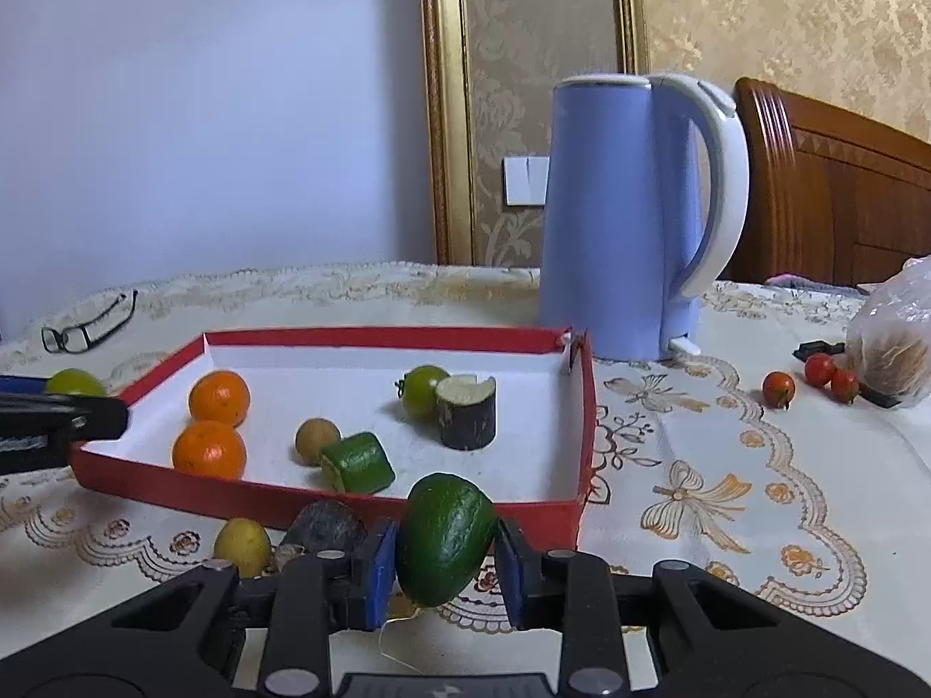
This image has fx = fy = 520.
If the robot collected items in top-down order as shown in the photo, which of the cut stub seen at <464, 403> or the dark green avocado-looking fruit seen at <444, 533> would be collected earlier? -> the cut stub
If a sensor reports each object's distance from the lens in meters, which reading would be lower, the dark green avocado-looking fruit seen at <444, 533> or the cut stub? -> the dark green avocado-looking fruit
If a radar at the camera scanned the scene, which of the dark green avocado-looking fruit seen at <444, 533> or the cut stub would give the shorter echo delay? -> the dark green avocado-looking fruit
